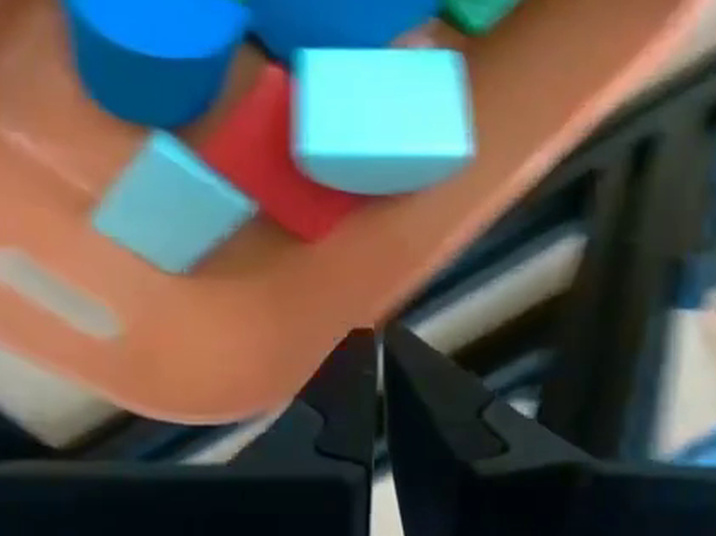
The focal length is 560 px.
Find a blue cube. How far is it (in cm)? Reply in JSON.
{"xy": [381, 106], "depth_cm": 12.0}
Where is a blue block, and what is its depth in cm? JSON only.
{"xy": [155, 29], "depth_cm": 11.4}
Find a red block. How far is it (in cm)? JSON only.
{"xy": [245, 148], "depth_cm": 13.4}
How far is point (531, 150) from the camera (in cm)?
11.1
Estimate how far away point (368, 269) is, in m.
0.129
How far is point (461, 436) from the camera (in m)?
0.065
